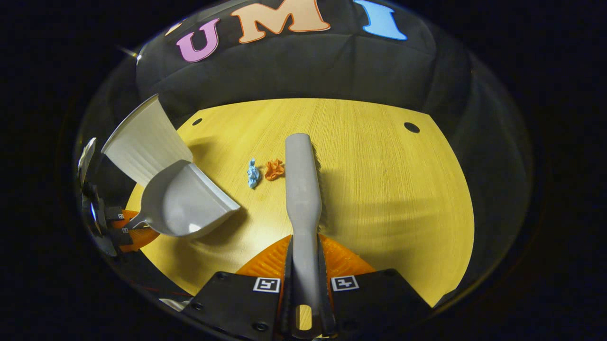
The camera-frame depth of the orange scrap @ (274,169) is 28.0 centimetres.
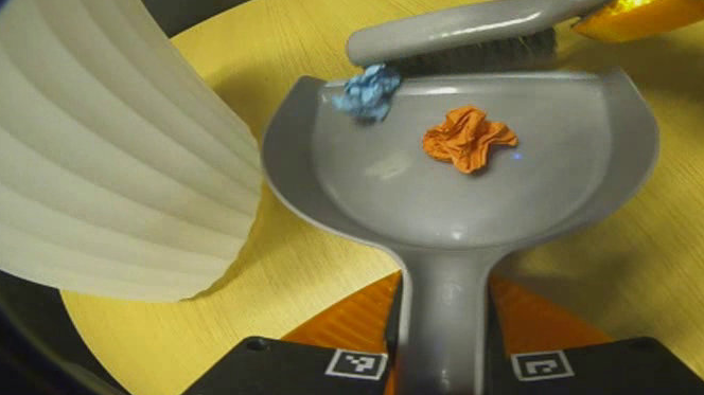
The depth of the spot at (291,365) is 7.8 centimetres.
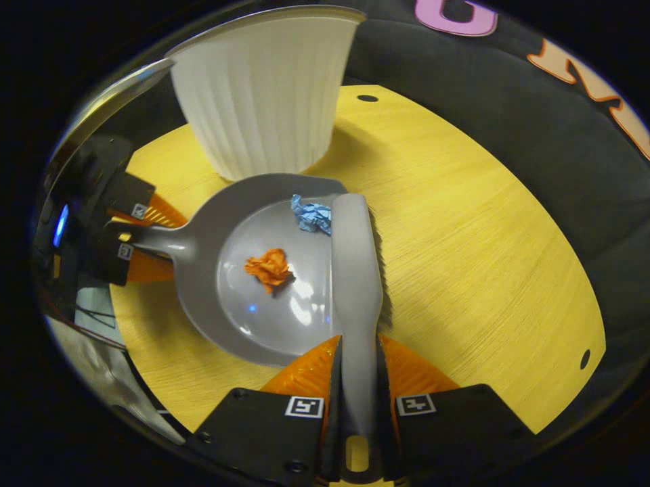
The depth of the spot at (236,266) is 20.5 centimetres.
